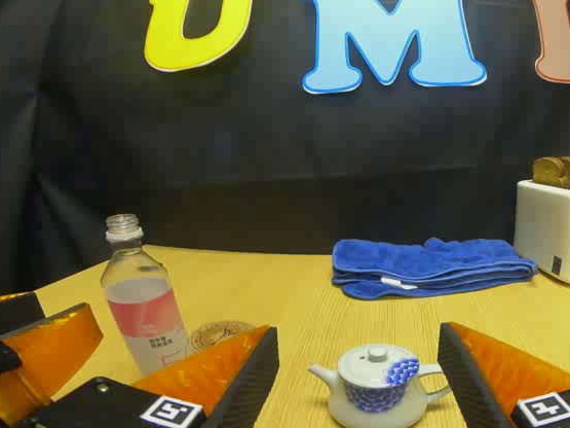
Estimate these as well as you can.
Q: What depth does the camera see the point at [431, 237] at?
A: about 66.3 centimeters
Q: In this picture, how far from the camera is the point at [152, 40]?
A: about 70.8 centimeters
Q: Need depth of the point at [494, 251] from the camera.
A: about 52.7 centimeters
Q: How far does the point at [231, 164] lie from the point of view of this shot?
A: about 74.6 centimeters
